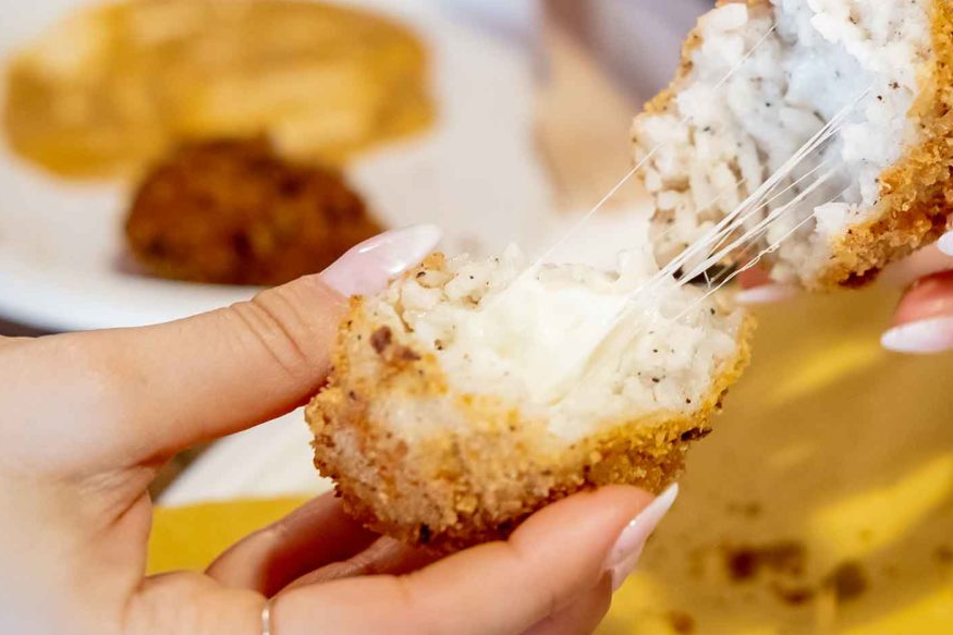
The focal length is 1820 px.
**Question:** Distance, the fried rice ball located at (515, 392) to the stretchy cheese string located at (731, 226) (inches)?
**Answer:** About 1.6 inches.

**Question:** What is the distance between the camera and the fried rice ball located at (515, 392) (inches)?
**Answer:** About 8.7 inches.

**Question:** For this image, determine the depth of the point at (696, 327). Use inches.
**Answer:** About 9.2 inches.

